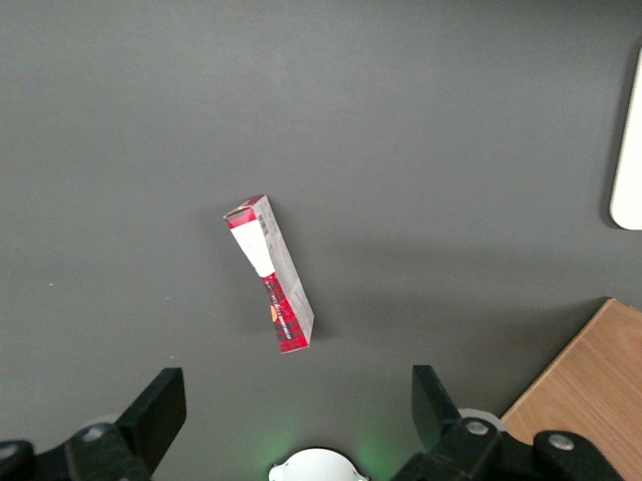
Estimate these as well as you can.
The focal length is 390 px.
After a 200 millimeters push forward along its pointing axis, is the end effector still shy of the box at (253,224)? Yes
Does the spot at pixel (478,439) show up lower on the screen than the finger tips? Yes.
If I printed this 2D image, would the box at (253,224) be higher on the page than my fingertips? Yes.
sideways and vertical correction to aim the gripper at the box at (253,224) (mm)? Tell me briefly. 78 millimeters left and 22 millimeters up, then it's aligned.
